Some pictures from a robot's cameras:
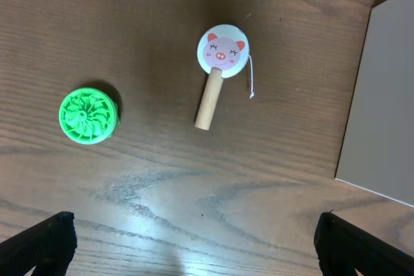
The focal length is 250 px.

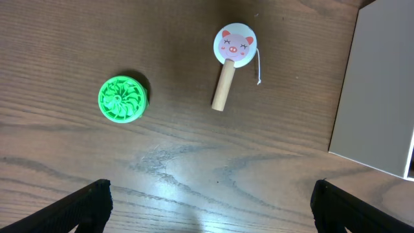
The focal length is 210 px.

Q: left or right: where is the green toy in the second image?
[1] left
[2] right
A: [1] left
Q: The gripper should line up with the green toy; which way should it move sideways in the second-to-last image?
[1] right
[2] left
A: [2] left
